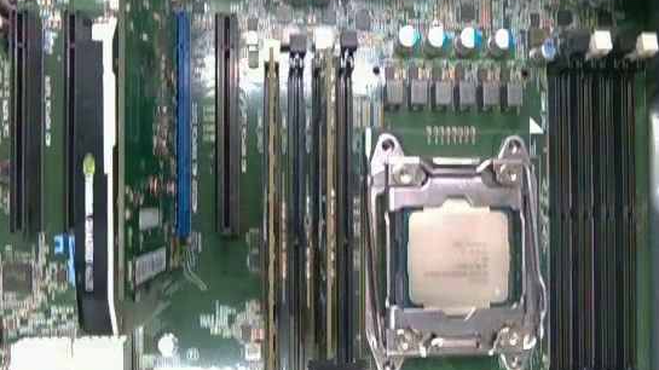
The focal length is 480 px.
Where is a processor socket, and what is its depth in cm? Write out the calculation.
Pixel: (458, 254)
Edges: (451, 159), (456, 354)
Apparent size = √((456 - 451)² + (354 - 159)²) = 195 px
Real size ≈ 8.3 cm
Distance = focal length × real size / apparent size = 480 × 8.3 / 195 = 20.4 cm
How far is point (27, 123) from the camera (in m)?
0.192
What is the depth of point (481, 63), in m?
0.208
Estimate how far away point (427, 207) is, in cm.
20.0
